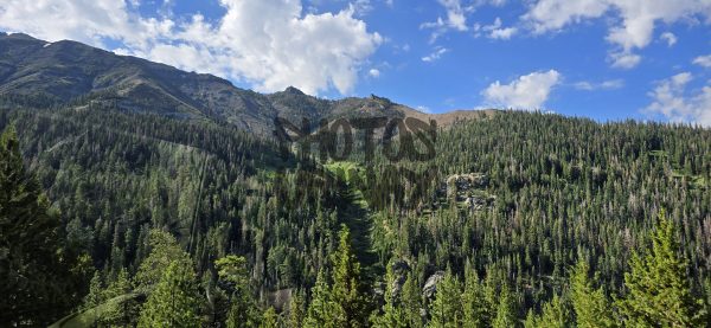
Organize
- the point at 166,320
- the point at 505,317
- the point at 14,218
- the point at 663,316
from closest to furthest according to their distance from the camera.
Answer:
the point at 14,218 → the point at 663,316 → the point at 166,320 → the point at 505,317

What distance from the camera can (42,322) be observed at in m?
25.5

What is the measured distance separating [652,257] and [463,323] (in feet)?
144

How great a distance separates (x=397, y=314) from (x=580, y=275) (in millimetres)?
21346

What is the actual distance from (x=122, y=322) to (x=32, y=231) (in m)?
42.8

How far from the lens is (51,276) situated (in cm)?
2638

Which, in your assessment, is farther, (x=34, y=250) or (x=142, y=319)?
(x=142, y=319)

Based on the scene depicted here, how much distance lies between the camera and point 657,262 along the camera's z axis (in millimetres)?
30812

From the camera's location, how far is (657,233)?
32344 millimetres

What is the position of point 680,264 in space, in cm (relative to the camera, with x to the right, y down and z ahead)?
(2083, 645, 3006)

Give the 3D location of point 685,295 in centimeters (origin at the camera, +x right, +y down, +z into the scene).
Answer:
(2067, 824, 2941)

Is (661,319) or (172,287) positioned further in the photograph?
(172,287)

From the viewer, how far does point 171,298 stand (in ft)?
145

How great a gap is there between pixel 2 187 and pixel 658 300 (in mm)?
39464

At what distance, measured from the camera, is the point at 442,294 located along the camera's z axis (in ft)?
259

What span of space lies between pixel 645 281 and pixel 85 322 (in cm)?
3277

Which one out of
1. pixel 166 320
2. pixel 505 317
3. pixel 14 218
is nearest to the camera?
pixel 14 218

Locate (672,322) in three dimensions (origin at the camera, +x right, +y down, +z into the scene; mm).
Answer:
(20365, 10201, 30156)

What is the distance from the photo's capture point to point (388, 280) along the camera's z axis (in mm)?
41781

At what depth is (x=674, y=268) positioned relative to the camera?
30.0 metres

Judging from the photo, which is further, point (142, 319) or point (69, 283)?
point (142, 319)

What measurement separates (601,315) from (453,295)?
32223 mm

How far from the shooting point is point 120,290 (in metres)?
74.9
